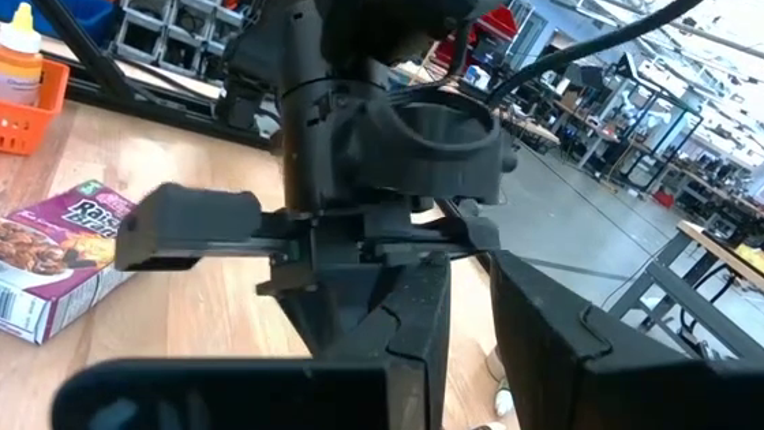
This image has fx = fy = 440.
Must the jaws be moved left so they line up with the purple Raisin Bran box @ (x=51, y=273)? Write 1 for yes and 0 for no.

1

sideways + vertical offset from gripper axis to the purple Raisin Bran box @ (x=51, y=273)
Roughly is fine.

It's 25 cm left and 9 cm down.

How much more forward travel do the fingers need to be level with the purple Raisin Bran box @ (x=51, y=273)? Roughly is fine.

Estimated 14 cm.

